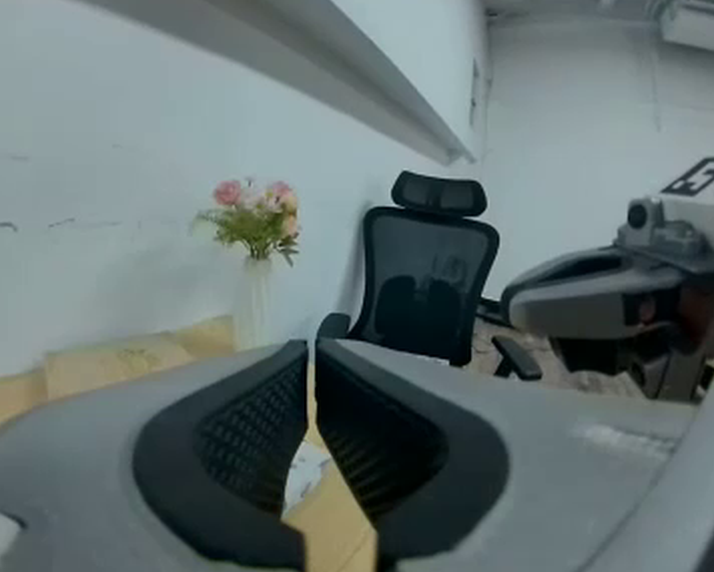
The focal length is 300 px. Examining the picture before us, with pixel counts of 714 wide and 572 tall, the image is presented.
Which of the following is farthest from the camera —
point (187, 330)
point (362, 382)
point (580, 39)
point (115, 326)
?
point (580, 39)

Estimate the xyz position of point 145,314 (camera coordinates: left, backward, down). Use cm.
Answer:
(40.0, -51.6, 7.6)

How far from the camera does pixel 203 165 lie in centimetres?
51.1

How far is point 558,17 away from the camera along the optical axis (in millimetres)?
2195

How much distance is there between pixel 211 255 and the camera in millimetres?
612

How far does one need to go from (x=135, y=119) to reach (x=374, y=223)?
936 millimetres

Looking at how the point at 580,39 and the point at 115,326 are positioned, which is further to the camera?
the point at 580,39

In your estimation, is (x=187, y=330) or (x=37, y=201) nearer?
(x=37, y=201)

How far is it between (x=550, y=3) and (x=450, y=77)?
7.769ft

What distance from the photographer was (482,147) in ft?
9.58

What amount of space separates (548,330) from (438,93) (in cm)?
141.9

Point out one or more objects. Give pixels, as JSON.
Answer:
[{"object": "pack", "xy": [307, 474]}]

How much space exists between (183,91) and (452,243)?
41.46 inches

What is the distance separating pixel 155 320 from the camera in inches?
21.24

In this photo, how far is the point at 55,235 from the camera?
0.32 m

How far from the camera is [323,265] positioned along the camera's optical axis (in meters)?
1.06

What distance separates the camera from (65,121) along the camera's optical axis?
269mm

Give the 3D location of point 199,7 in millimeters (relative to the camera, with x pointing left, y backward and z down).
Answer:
(286, -348, -496)
